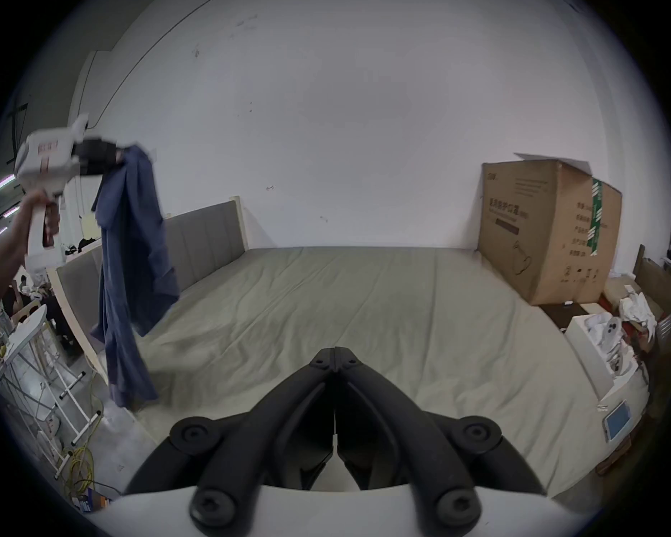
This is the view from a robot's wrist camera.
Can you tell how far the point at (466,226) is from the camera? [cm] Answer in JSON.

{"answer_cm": 99.8}

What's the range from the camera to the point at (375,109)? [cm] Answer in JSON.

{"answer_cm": 85.4}

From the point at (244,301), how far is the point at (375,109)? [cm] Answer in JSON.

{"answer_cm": 112.0}

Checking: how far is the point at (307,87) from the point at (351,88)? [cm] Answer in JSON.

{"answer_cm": 25.8}

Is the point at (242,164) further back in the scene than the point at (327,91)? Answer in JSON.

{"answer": true}

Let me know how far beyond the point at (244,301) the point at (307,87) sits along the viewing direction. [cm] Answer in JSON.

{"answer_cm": 15.9}

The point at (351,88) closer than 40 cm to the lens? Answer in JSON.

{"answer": false}

